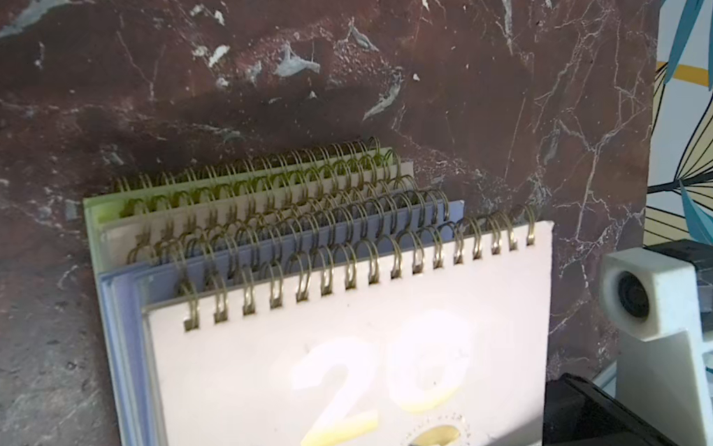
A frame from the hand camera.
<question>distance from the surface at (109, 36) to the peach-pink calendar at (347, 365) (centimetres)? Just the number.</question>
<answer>14.2</answer>
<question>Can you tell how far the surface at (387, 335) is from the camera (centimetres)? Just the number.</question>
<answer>17.3</answer>
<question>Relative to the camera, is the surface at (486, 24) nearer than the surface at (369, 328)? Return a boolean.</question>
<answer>false</answer>
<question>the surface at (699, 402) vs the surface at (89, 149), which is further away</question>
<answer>surface at (699, 402)</answer>
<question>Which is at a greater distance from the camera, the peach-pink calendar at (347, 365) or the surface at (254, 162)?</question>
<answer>surface at (254, 162)</answer>
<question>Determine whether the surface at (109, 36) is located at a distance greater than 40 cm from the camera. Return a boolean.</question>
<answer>false</answer>
